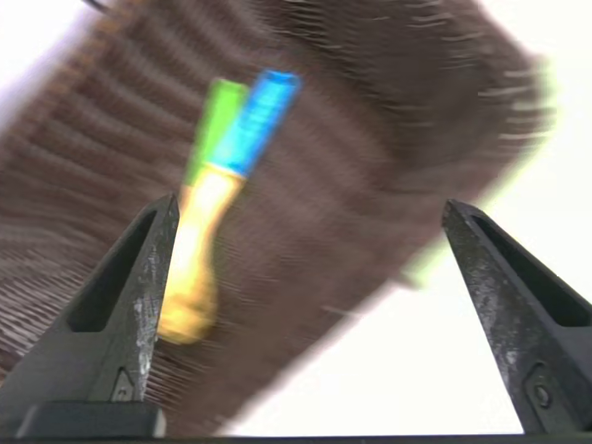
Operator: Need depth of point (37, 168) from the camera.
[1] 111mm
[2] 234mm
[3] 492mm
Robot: 2
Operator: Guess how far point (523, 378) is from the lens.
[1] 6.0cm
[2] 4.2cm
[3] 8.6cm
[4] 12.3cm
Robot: 3
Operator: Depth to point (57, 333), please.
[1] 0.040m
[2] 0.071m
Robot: 2
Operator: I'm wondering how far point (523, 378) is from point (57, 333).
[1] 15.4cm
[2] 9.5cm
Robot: 2
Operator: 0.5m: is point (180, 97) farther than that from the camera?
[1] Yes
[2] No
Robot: 2
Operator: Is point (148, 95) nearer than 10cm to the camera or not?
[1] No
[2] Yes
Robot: 1
